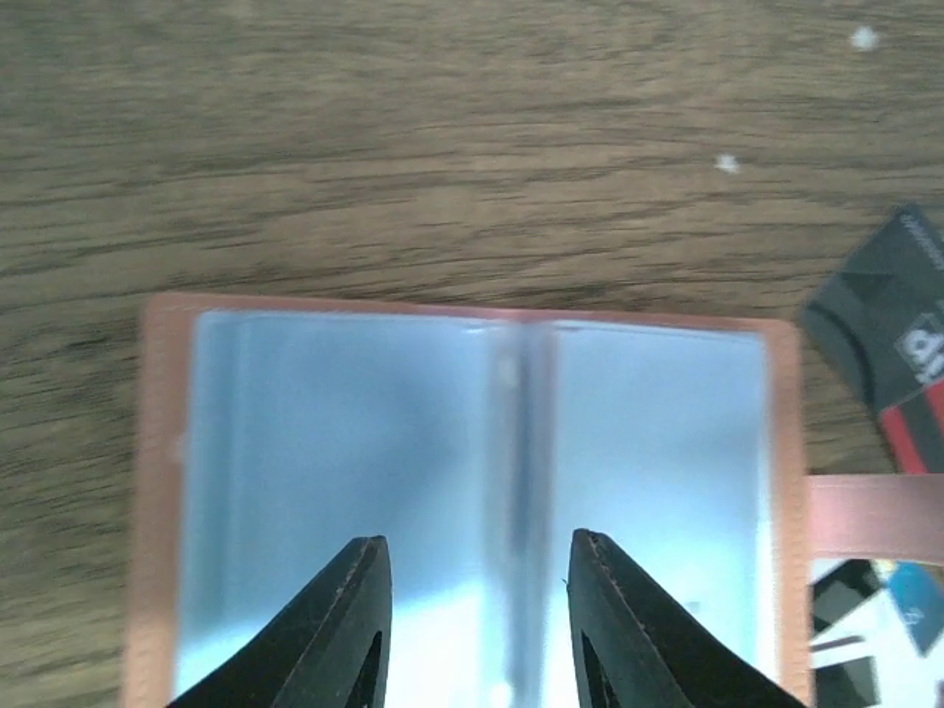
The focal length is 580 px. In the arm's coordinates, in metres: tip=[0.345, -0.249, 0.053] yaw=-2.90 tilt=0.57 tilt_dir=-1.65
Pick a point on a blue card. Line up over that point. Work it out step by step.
Blue card: pixel (916, 593)
Going straight down, the gripper lands at: (452, 532)
Offset right in the picture ≈ 0.130 m
Offset up in the picture ≈ -0.025 m
Picture right, in the arm's axes = (cos(yaw), sin(yaw)) = (cos(-2.90), sin(-2.90)) = (-0.971, -0.239)
Picture up, in the arm's axes = (-sin(yaw), cos(yaw)) = (0.239, -0.971)
Move = offset right × picture right + offset up × picture up = 0.130 × (-0.971, -0.239) + (-0.025) × (0.239, -0.971) = (-0.132, -0.007) m
New position = tip + move = (0.345, -0.249) + (-0.132, -0.007) = (0.213, -0.256) m
Length of the move = √((-0.132)² + (-0.007)²) = 0.132 m
Lined up before moving (within 0.02 m)? 0.132 ≥ 0.02, so no
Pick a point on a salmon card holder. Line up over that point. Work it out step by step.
Salmon card holder: pixel (463, 434)
Going straight down, the gripper lands at: (452, 532)
Offset right in the picture ≈ 0.002 m
Offset up in the picture ≈ 0.021 m
Picture right, in the arm's axes = (cos(yaw), sin(yaw)) = (cos(-2.90), sin(-2.90)) = (-0.971, -0.239)
Picture up, in the arm's axes = (-sin(yaw), cos(yaw)) = (0.239, -0.971)
Move = offset right × picture right + offset up × picture up = 0.002 × (-0.971, -0.239) + 0.021 × (0.239, -0.971) = (0.003, -0.021) m
New position = tip + move = (0.345, -0.249) + (0.003, -0.021) = (0.348, -0.270) m
Length of the move = √(0.003² + (-0.021)²) = 0.021 m
Lined up before moving (within 0.02 m)? 0.021 ≥ 0.02, so no
